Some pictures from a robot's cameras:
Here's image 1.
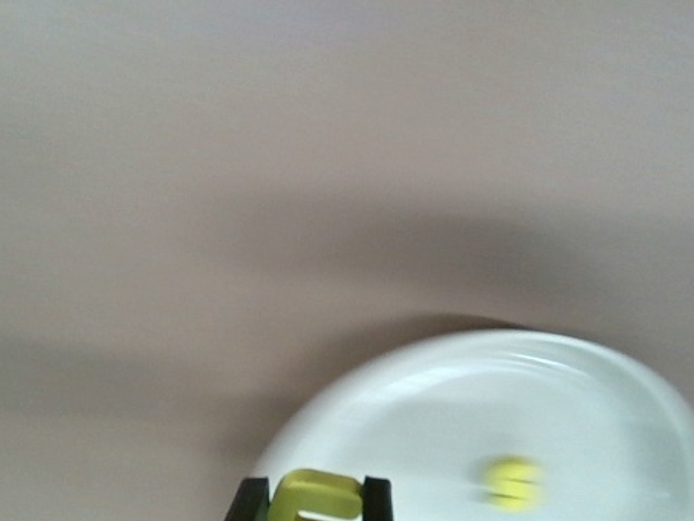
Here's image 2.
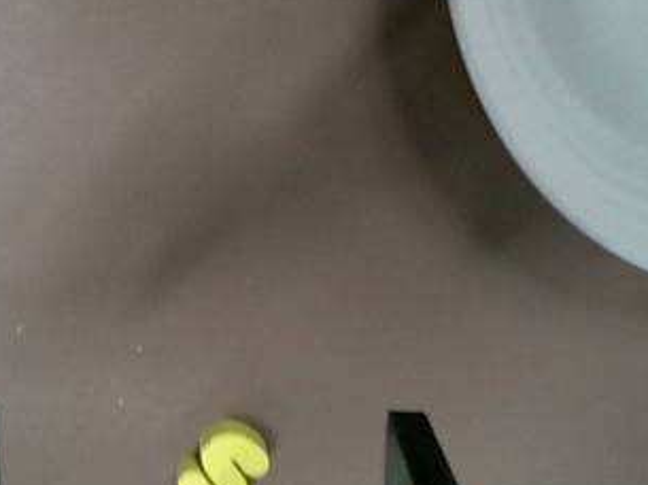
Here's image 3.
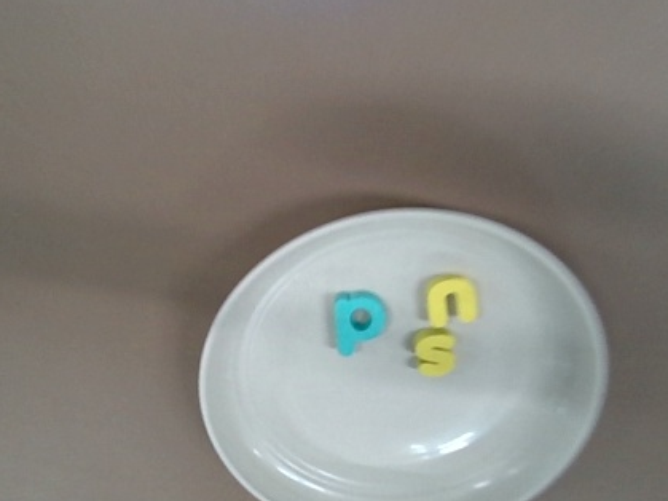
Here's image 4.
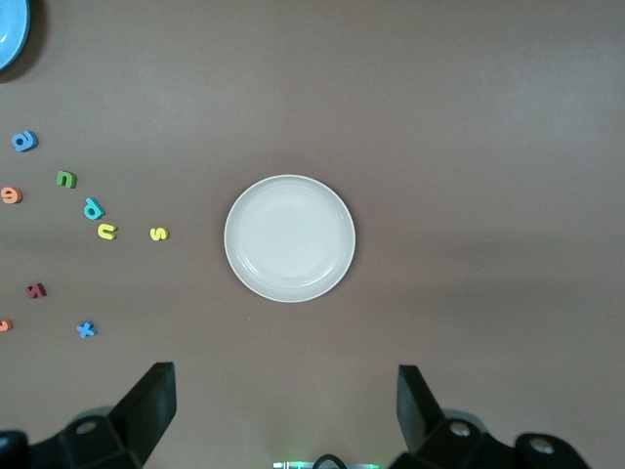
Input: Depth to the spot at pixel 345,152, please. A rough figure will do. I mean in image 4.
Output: 57 cm
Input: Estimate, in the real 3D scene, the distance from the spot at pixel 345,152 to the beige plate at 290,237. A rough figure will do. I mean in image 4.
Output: 15 cm
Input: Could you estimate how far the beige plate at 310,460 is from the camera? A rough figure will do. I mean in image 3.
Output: 34 cm
